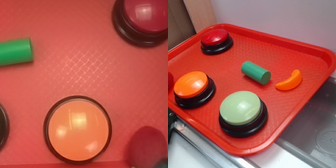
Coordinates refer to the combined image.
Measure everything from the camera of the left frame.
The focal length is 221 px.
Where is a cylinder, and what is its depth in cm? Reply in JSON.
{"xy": [6, 51], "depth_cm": 27.3}
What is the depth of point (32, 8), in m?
0.303
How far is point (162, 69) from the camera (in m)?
0.302
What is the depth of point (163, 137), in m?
0.276
